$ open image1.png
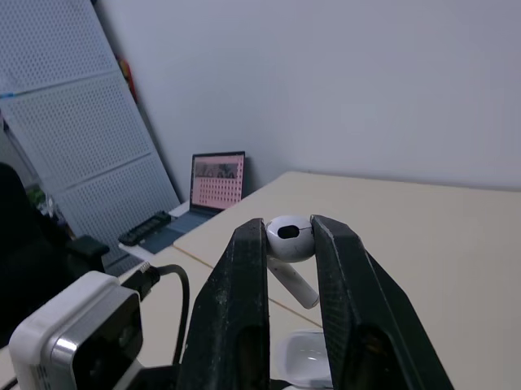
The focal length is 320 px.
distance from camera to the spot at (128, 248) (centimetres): 105.3
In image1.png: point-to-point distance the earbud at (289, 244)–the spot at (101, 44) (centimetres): 140.0
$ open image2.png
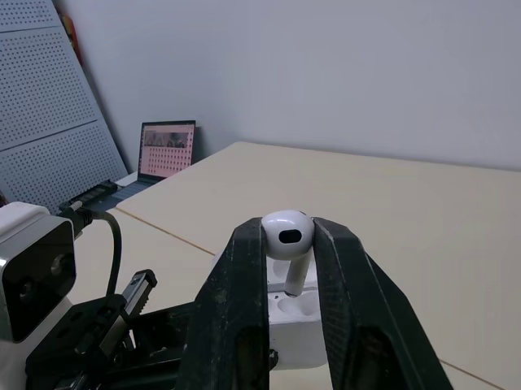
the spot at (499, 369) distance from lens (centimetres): 25.4
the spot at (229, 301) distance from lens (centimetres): 6.3
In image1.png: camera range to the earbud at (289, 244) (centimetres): 9.3
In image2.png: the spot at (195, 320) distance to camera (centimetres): 6.1
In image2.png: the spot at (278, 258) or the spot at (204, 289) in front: spot at (204, 289)
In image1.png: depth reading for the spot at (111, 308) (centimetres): 13.4
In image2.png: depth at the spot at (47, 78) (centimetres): 112.5
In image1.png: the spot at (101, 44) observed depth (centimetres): 120.1
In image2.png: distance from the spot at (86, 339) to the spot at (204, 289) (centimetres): 9.6
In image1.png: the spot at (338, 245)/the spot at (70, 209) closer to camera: spot at (338, 245)
